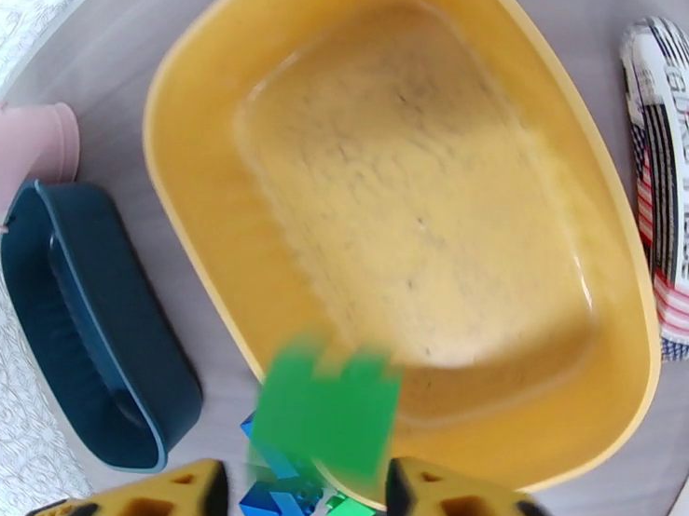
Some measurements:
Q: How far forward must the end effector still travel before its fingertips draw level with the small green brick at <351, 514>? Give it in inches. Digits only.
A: 2.4
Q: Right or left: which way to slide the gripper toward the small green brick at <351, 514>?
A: right
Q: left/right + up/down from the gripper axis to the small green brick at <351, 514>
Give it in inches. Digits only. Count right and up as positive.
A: 0.8, -5.1
